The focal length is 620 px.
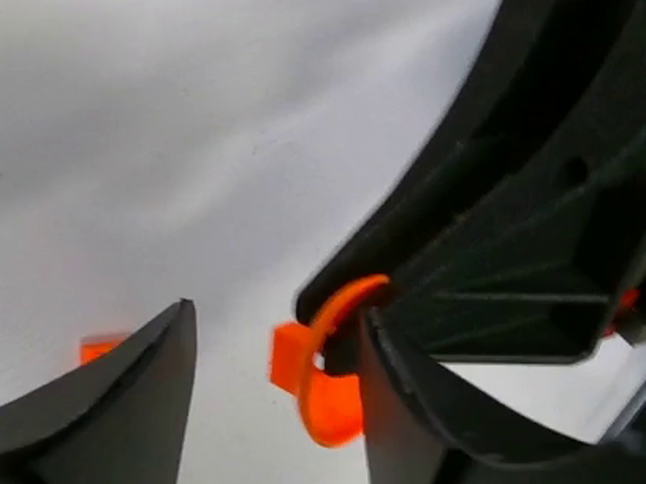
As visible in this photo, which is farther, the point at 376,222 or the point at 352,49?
the point at 352,49

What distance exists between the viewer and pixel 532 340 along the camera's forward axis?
0.599 ft

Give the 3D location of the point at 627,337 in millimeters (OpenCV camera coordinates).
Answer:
(88, 28, 182)

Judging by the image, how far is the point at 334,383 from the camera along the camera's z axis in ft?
0.55

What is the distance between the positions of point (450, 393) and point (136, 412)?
0.157ft

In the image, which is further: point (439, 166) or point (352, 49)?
point (352, 49)

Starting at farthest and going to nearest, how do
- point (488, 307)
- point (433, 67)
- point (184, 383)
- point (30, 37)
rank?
point (433, 67)
point (30, 37)
point (488, 307)
point (184, 383)

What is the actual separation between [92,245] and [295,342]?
13.5 centimetres

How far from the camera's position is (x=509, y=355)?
18.0cm

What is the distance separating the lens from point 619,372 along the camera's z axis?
58.7 centimetres

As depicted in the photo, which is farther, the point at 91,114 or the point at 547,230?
the point at 91,114

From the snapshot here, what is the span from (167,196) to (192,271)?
37 millimetres

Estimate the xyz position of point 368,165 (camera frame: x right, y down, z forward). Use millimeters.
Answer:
(25, -43, 353)

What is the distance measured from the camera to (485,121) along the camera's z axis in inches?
6.47

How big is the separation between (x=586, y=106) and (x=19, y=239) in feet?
0.67

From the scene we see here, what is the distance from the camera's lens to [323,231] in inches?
13.28

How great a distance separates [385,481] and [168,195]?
20.2cm

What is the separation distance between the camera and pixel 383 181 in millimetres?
362

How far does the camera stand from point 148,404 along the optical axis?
0.335ft

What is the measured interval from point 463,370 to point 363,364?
1.028 feet

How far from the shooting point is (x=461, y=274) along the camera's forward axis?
163 mm

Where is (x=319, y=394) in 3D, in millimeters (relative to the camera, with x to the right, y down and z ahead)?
(-1, 40, 163)

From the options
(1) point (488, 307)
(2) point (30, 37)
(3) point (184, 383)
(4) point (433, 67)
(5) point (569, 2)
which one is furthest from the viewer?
(4) point (433, 67)
